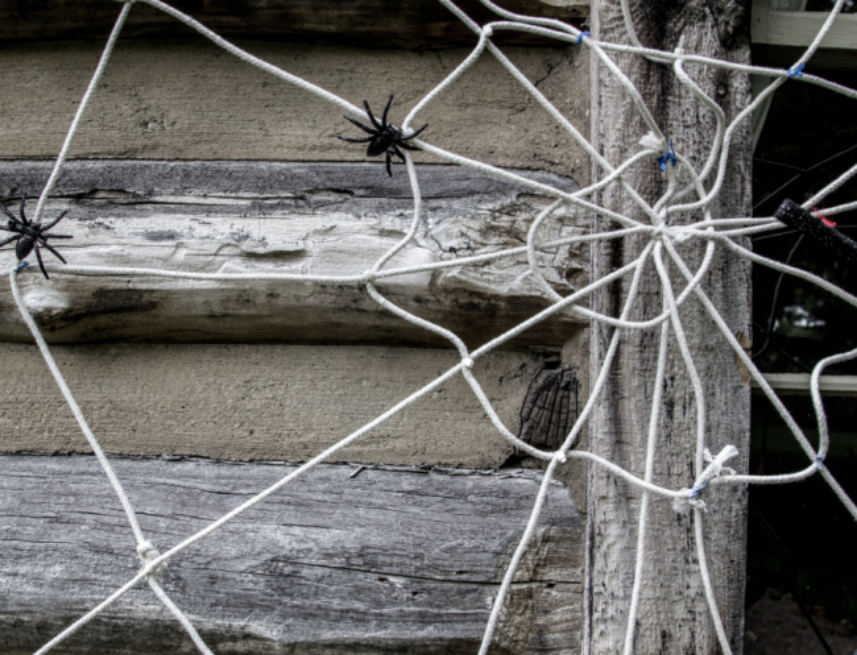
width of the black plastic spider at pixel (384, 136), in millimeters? Approx. 66 millimeters.
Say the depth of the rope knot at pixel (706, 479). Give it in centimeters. Approx. 71.7 centimeters.
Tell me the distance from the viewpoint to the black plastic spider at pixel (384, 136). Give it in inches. Approx. 28.3 inches.
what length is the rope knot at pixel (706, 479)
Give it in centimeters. Approx. 7.2 centimeters.
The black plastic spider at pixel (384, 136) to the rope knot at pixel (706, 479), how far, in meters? Approx. 0.391 meters.
